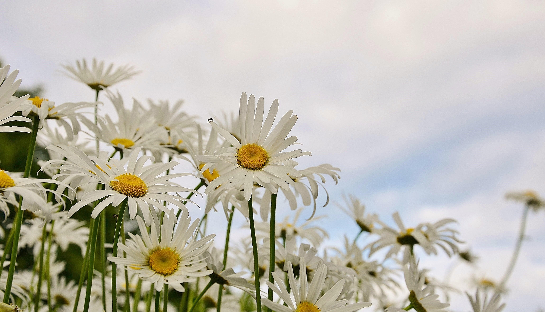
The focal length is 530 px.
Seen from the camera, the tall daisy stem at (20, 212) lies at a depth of 28.8 centimeters.
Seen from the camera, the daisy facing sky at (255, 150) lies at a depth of 29.6 centimeters.
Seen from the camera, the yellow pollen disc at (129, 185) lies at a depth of 27.9 centimeters.
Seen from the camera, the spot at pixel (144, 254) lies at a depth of 28.6 centimeters.
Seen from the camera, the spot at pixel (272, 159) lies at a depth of 29.5 centimeters.
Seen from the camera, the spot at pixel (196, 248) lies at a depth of 28.6 centimeters.
